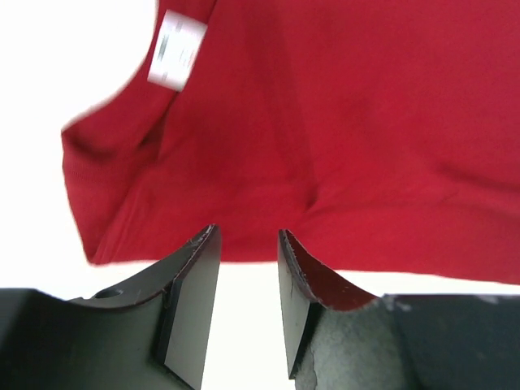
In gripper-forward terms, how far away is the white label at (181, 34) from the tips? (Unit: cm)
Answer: 8.4 centimetres
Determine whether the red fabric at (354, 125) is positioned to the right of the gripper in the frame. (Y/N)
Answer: Y
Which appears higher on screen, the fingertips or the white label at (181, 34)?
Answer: the white label at (181, 34)
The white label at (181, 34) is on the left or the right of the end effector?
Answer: left
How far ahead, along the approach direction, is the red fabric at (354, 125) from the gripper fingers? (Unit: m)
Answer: 0.083 metres
